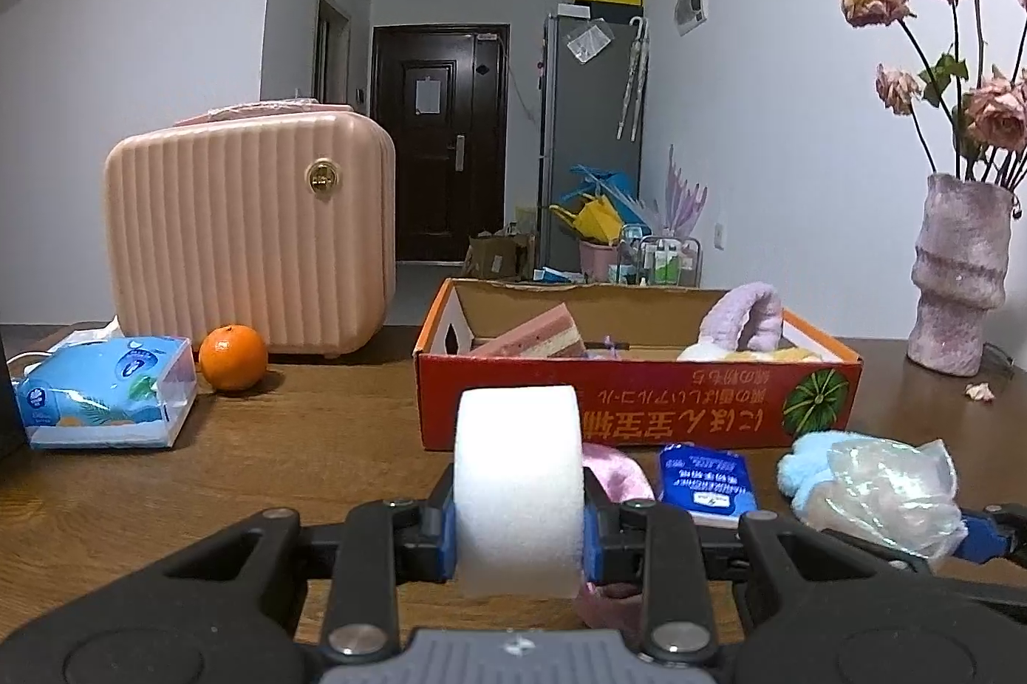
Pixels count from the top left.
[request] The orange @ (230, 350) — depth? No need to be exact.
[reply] The camera is 17 in from the orange @ (230, 350).
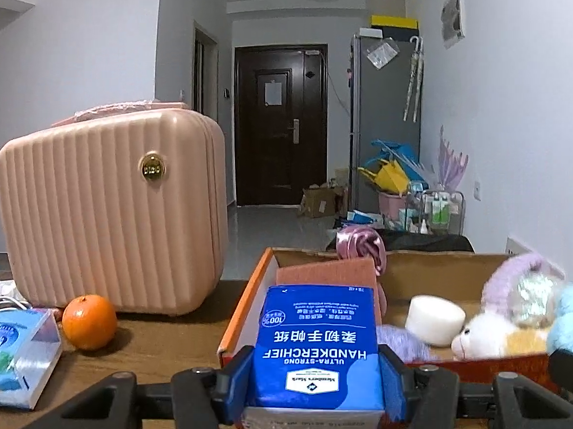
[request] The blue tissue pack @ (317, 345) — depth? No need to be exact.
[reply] The camera is 6 in from the blue tissue pack @ (317, 345).
